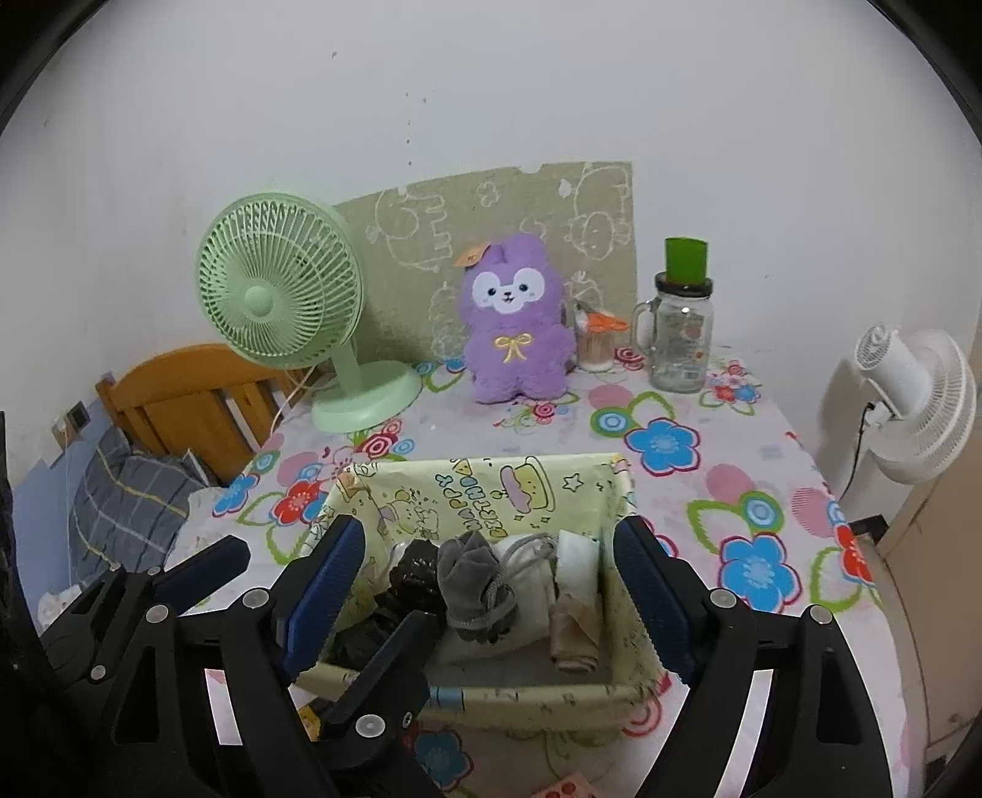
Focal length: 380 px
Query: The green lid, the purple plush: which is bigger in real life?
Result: purple plush
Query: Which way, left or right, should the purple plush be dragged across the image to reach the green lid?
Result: right
